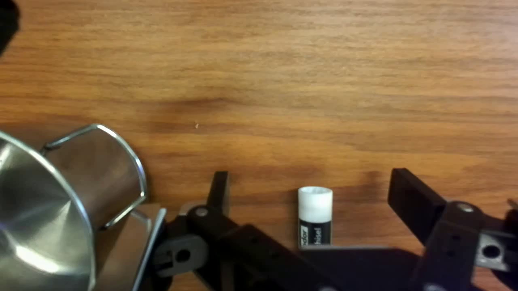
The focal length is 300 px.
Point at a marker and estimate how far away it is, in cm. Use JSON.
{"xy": [315, 196], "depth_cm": 15.3}
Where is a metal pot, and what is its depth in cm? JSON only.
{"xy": [73, 184], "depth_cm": 11.9}
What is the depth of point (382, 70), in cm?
15.9
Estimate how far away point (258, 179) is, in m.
0.16
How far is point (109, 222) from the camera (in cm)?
13.3
